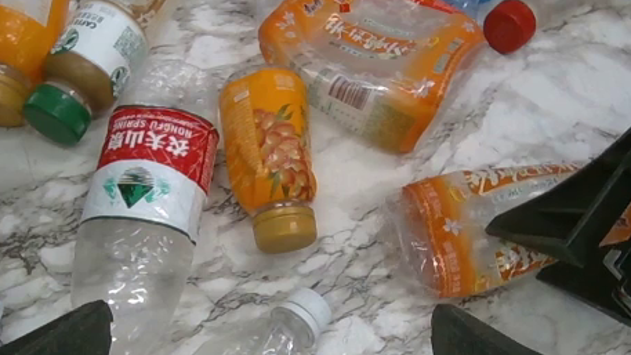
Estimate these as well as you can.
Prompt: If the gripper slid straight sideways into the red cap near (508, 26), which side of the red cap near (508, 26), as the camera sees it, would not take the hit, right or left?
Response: Right

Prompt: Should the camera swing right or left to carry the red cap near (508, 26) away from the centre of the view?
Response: Left

